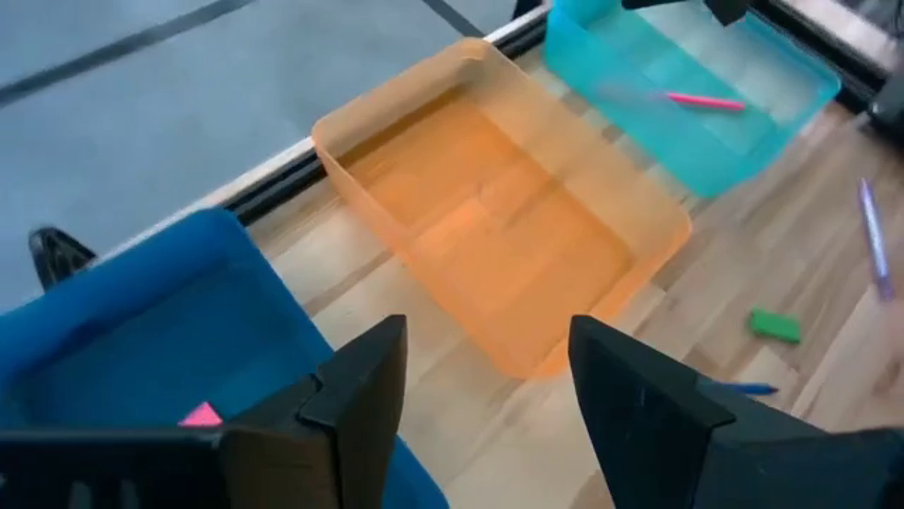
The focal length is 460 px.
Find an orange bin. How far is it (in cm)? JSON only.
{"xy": [519, 212], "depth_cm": 41.5}
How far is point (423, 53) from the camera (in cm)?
170.8
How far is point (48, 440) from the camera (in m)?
0.034
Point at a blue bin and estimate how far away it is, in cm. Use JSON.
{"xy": [780, 77], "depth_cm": 53.6}
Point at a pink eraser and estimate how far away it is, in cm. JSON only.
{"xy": [205, 412], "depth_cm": 30.5}
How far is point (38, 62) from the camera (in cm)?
146.5
